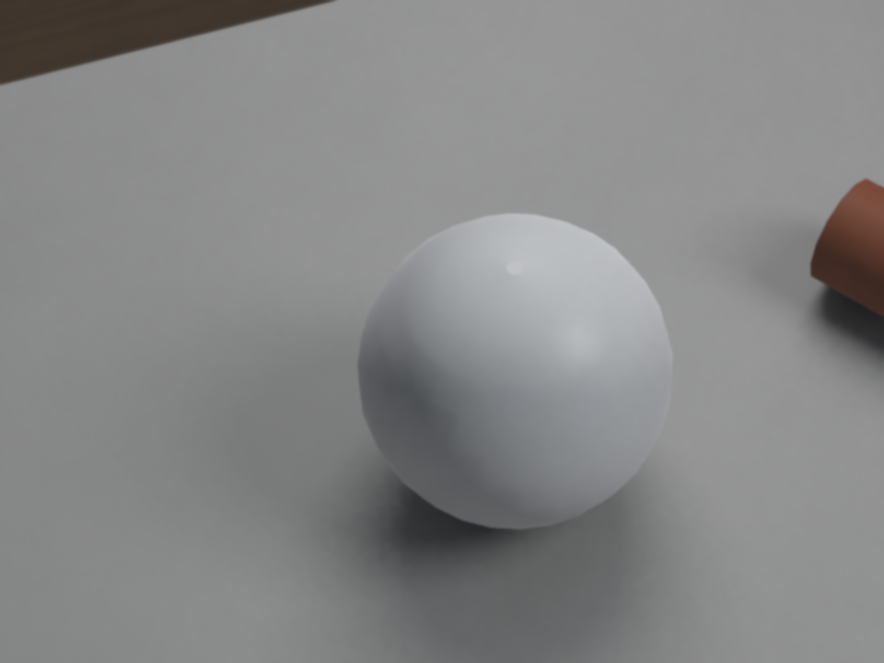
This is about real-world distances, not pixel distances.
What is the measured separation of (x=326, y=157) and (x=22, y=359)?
88mm

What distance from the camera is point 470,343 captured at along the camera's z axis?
39.1 cm

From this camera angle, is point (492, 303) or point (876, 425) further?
point (876, 425)

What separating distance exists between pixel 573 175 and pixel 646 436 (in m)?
0.11

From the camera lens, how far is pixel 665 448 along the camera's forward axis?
44.6 cm

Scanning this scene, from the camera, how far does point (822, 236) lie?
0.46 metres

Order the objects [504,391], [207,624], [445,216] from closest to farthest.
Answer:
[504,391], [207,624], [445,216]

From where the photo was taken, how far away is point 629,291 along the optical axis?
0.40 meters

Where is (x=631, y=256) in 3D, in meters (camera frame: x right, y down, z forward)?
(0.043, -0.017, 0.480)

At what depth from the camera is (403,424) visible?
0.40 meters

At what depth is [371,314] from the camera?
41.4cm

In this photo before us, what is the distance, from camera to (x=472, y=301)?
394 mm

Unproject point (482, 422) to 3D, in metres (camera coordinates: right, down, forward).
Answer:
(0.007, 0.017, 0.392)

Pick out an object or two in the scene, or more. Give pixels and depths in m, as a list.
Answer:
- ball (515, 371): 0.390 m

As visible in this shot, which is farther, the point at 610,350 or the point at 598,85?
the point at 598,85

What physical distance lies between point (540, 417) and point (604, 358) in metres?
0.02

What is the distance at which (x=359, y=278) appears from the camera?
1.568ft

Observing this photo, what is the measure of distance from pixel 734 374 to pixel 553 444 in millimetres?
78
